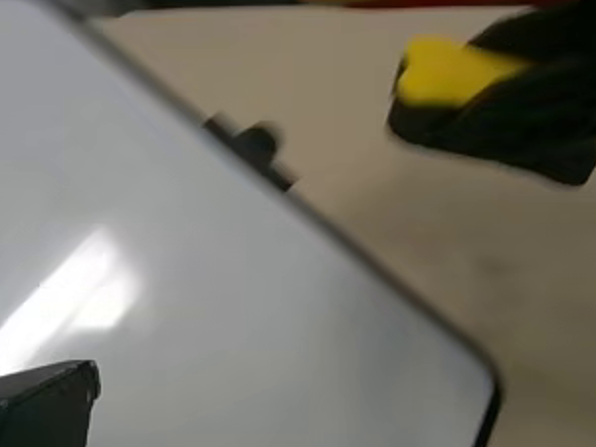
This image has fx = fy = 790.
Give me the range from the camera to the point at (52, 410).
A: 3.3 inches
B: 5.5 inches
=> A: 3.3 inches
From the viewpoint of this shot, is the point at (486, 36) under 16 inches away?
A: No
B: Yes
=> B: Yes
Range to the point at (305, 311)?
A: 17.6 inches
B: 9.1 inches
=> B: 9.1 inches
The point at (406, 123) — depth?
A: 9.4 inches
B: 4.6 inches
=> A: 9.4 inches
From the viewpoint of this shot, is the point at (44, 204) under 6 inches away?
A: Yes
B: No
=> B: No
